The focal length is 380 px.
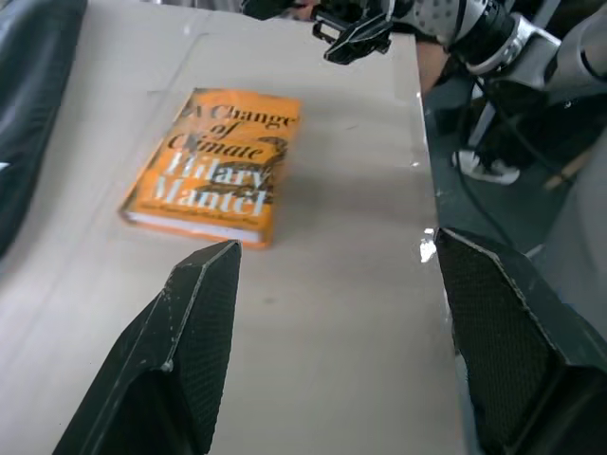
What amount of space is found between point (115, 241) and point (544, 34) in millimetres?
479

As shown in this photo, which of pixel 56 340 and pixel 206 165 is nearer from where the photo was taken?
pixel 56 340

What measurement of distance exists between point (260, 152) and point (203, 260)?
1.143 feet

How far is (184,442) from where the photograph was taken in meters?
0.07

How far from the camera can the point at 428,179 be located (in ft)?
1.55

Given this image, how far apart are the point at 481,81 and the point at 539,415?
0.42 m

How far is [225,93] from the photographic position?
0.47 m

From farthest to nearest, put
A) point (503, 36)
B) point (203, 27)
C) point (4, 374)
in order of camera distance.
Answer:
point (203, 27), point (503, 36), point (4, 374)

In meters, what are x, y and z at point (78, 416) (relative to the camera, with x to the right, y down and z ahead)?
(-0.034, 0.028, 0.055)

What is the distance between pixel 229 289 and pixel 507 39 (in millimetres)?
407

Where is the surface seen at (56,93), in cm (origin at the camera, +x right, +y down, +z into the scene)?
(-31.7, -17.5, 47.4)

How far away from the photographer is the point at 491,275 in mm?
73

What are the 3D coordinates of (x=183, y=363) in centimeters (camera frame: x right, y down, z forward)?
(-2.0, 2.2, 6.2)

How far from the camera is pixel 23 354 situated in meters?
0.31

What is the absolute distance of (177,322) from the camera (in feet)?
0.21

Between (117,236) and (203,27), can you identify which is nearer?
(117,236)

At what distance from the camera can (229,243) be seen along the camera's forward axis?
0.10 metres

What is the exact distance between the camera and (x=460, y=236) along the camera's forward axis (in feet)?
0.29

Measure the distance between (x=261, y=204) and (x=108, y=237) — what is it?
161 mm

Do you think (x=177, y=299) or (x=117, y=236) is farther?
(x=117, y=236)

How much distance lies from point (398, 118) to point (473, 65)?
15.3cm

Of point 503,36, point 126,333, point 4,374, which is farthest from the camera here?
point 503,36

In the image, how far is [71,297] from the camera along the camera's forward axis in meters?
0.34
